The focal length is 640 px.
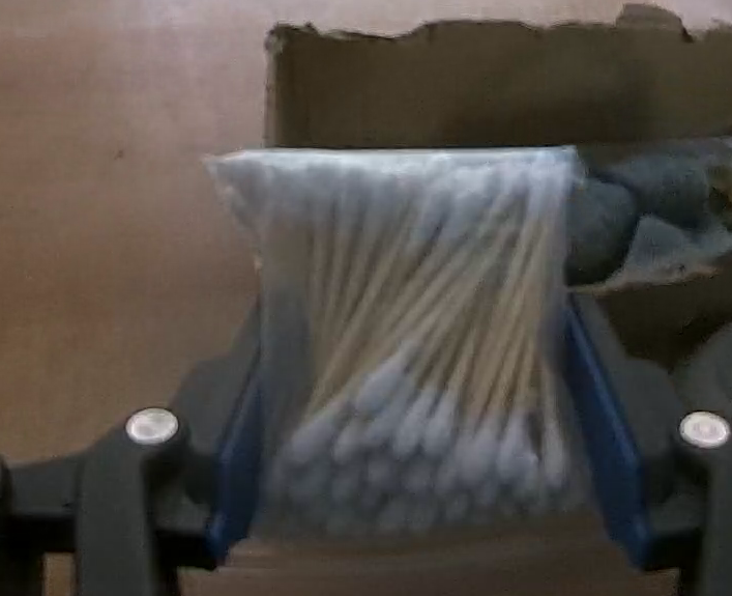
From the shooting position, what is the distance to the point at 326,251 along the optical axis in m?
0.108

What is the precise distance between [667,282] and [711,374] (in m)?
0.052

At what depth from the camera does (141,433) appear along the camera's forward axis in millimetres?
84

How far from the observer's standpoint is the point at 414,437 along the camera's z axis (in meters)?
0.095

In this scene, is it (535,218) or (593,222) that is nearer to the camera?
(535,218)

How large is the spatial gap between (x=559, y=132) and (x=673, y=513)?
0.784 feet

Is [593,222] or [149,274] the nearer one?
[593,222]

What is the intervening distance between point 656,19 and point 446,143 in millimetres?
111

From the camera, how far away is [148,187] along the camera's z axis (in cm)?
27.0

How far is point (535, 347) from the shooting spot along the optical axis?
0.346ft

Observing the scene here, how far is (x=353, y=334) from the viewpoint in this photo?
0.337 feet

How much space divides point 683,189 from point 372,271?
176 mm

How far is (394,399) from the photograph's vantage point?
3.83 inches

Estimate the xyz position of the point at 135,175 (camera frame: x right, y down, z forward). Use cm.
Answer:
(-10.6, -5.1, 27.3)

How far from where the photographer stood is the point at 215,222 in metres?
0.263

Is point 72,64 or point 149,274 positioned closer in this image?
point 149,274

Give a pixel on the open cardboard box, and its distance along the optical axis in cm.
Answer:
(532, 82), 25.4 cm

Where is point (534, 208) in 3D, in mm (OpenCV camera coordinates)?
(31, -16, 113)
